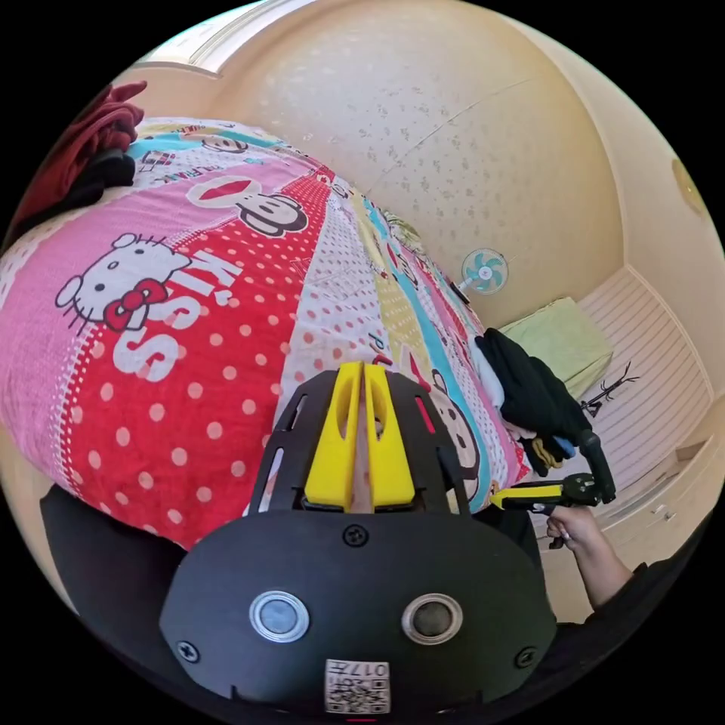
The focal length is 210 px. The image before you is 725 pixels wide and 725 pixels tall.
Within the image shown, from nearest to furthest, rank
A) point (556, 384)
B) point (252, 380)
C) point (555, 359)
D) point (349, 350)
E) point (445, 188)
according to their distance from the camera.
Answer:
point (252, 380) → point (349, 350) → point (556, 384) → point (445, 188) → point (555, 359)

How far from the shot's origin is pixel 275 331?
13.6cm

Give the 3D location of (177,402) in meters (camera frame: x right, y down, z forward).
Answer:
(-0.088, 0.015, 0.075)

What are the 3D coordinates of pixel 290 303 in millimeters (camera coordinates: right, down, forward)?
(-62, -54, 162)

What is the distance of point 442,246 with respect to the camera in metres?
1.375

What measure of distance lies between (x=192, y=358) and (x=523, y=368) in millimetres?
701

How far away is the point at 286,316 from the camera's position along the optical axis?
15.0cm

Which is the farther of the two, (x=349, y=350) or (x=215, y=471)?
(x=349, y=350)

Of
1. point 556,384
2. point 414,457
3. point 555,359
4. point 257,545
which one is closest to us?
point 257,545

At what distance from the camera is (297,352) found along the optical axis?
14.1 centimetres

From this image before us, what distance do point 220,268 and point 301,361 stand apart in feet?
0.316

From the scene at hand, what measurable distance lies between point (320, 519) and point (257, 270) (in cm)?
18.2

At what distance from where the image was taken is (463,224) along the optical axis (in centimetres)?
124.6

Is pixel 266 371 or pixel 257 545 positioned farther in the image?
pixel 266 371

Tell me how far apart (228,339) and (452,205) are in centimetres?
169.3

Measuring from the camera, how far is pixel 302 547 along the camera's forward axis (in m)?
0.042

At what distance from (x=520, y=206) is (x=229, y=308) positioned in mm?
2002

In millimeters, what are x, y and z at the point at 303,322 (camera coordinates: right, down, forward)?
(-49, -38, 160)

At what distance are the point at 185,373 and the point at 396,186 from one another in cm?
161.6

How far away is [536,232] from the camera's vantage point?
1.189 m

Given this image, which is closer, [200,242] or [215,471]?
[215,471]

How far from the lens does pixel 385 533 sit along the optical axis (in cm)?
4.6

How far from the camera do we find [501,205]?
3.602 ft
